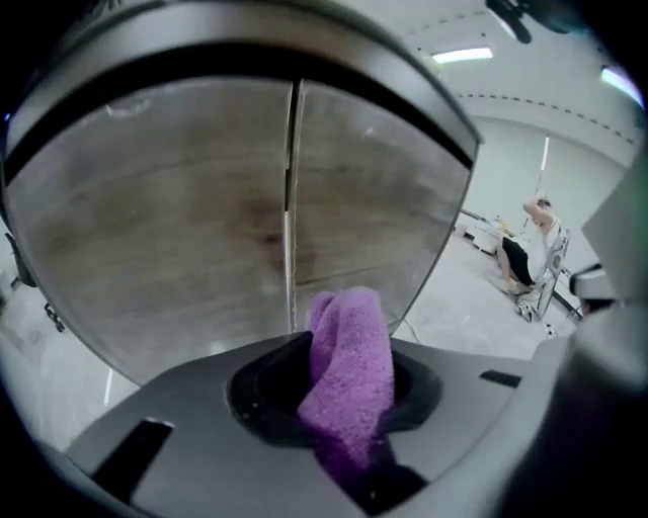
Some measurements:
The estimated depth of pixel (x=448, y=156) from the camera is 18.2 centimetres.
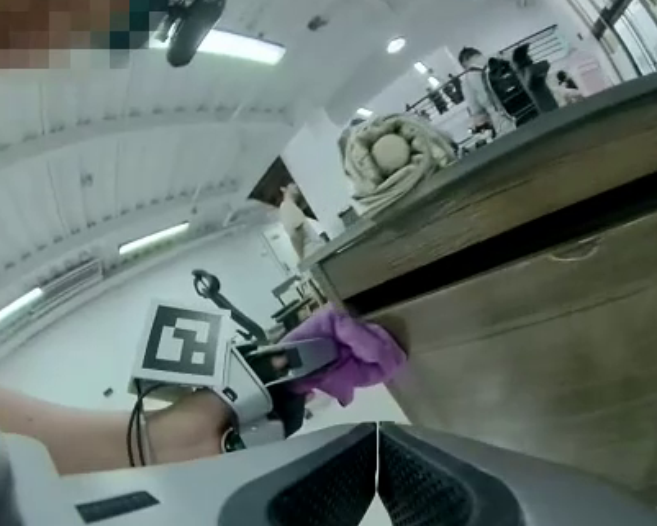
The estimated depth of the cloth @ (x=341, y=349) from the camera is 26.7 centimetres.
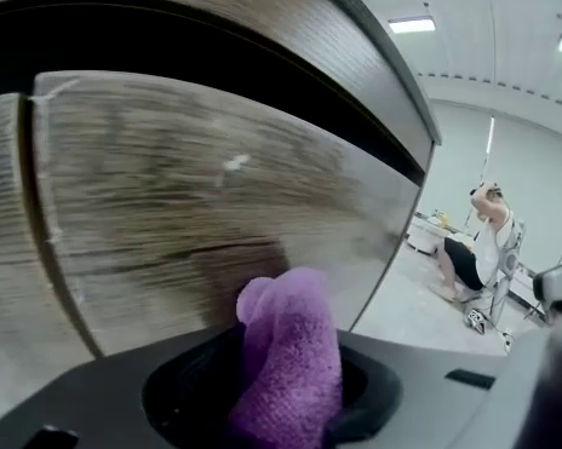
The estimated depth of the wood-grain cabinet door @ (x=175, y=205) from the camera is 6.2 centimetres.
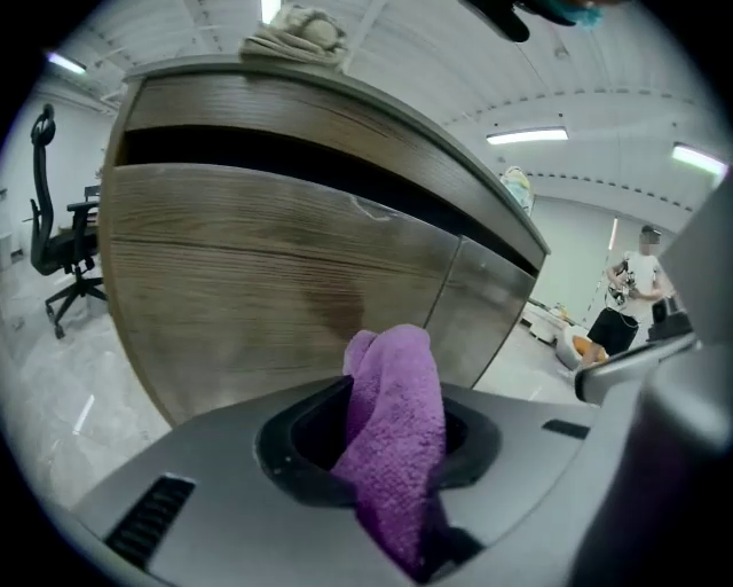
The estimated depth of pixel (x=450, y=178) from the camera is 15.6 centimetres.
